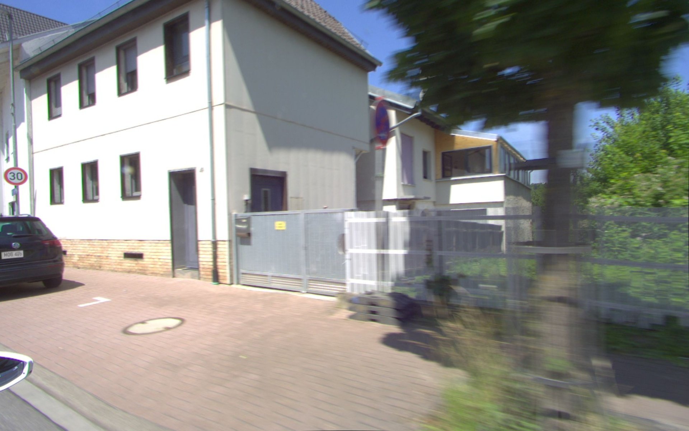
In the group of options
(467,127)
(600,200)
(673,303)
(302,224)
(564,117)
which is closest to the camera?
(600,200)

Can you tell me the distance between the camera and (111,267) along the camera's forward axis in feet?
32.7

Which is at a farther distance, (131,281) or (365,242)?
(131,281)

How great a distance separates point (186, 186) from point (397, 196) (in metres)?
7.06

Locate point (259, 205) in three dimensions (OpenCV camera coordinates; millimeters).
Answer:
(-2071, -378, 8506)

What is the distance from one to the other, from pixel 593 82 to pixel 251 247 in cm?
669

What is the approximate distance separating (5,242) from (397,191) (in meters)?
10.4

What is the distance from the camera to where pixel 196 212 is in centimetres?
875

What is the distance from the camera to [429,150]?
15.3 meters

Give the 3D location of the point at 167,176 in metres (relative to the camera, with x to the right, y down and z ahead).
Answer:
(-4.34, -1.08, 8.64)

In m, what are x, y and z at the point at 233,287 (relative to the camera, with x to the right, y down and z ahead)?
(-2.39, 1.34, 7.52)

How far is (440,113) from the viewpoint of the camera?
269 cm

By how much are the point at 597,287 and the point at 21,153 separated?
17.7 meters

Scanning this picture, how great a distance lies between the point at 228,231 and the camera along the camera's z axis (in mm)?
7701

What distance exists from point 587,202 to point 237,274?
23.1 feet

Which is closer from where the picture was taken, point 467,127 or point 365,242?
point 467,127

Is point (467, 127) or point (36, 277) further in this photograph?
point (36, 277)

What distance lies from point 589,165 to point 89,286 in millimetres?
9432

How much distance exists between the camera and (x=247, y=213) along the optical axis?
808 cm

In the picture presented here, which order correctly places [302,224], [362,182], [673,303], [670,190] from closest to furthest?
1. [673,303]
2. [302,224]
3. [670,190]
4. [362,182]

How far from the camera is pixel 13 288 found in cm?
795

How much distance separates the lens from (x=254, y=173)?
8217 mm

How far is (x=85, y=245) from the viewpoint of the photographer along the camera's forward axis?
1067 centimetres
